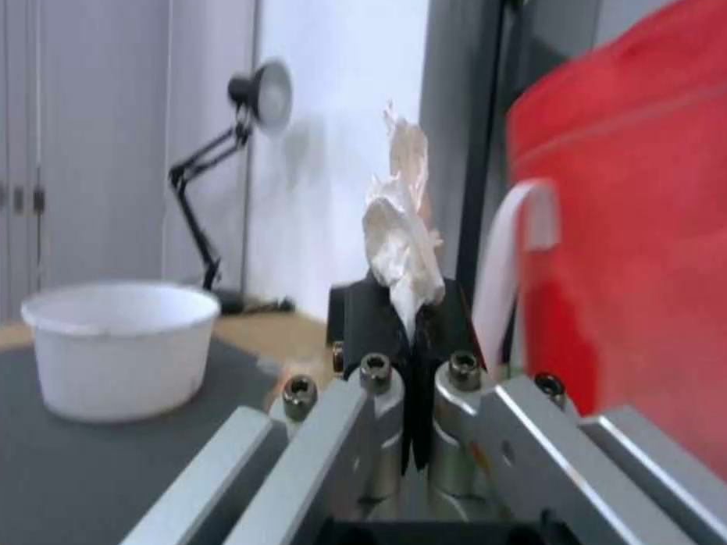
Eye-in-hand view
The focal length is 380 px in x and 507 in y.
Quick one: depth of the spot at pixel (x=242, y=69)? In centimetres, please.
107.2 cm
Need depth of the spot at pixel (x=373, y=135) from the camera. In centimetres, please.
87.4 cm
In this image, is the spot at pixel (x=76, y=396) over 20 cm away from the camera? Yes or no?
yes
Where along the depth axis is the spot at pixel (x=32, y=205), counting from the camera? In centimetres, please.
95.0 cm
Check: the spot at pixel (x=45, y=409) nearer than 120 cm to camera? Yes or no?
yes
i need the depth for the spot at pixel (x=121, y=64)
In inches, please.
44.1 in
